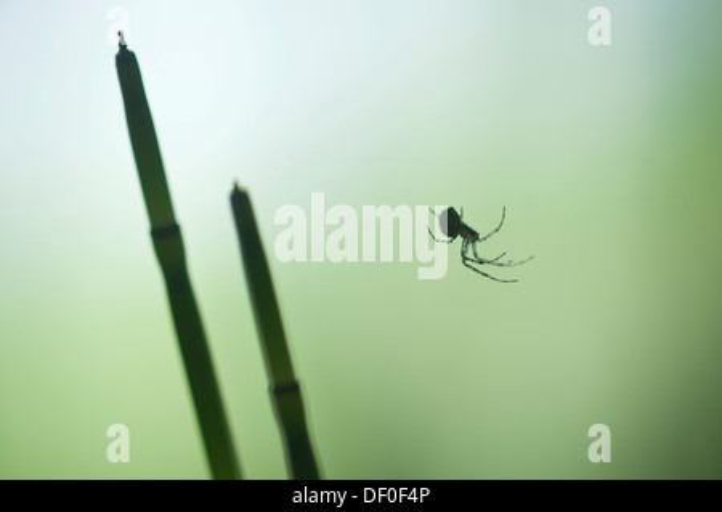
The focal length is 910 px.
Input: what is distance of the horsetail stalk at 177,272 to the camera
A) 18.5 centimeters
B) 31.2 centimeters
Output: A
